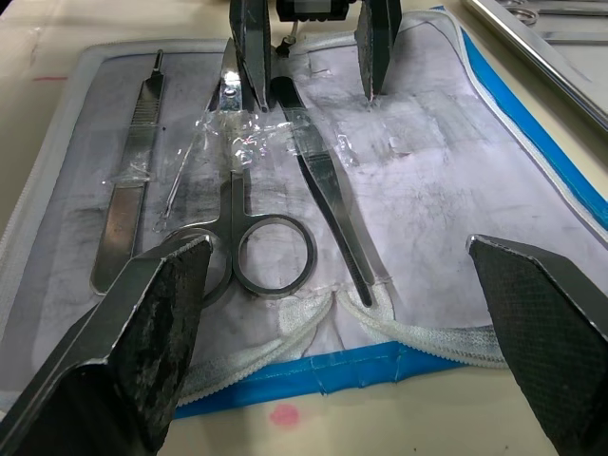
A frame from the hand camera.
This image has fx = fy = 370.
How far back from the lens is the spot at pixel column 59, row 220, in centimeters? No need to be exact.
Approximately 11 centimeters
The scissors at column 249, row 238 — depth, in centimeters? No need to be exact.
Approximately 11 centimeters
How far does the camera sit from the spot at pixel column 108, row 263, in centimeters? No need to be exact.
Approximately 10 centimeters
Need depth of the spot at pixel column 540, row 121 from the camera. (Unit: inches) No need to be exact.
Approximately 6 inches
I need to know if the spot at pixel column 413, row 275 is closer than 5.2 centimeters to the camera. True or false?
False
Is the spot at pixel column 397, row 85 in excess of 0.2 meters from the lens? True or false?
False
